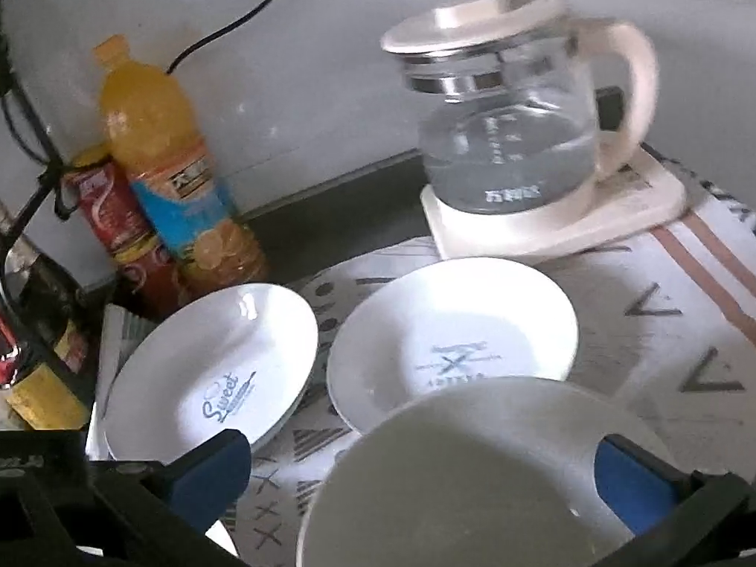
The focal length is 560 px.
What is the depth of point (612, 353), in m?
0.374
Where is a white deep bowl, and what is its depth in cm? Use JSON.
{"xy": [472, 489], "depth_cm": 26.8}
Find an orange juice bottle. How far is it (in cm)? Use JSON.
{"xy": [154, 136], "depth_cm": 42.4}
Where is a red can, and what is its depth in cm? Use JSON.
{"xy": [109, 203], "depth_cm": 47.2}
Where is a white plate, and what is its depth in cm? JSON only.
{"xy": [456, 321], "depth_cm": 43.5}
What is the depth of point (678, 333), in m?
0.368
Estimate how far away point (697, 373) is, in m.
0.338
